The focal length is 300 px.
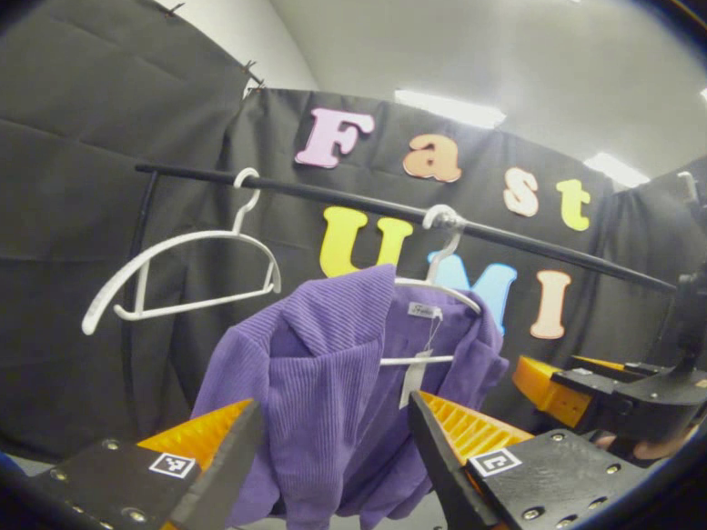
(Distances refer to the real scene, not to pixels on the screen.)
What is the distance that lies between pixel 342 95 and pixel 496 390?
1722 millimetres

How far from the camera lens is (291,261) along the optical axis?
3.677 feet

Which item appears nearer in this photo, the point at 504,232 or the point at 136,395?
the point at 504,232

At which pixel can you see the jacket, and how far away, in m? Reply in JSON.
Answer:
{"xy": [336, 403], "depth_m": 0.223}

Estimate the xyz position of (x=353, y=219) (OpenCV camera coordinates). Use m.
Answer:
(0.001, -0.209, 1.162)

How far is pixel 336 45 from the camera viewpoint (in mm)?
2202

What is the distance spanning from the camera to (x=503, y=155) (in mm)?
1183

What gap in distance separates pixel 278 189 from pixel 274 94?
1292 mm

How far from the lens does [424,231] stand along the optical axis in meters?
1.150

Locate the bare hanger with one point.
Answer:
[181, 275]

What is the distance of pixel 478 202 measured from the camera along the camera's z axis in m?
1.153

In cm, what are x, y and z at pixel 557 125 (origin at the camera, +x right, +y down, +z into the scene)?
(260.8, -190.2, 252.5)

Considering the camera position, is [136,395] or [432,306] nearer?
[432,306]

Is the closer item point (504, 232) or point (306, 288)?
point (306, 288)

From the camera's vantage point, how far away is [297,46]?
2154 millimetres

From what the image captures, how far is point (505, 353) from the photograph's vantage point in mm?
1033

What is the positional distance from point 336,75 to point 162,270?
10.937 feet

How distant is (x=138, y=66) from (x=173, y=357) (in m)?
1.343

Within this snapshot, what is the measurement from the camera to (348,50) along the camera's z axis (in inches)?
89.66
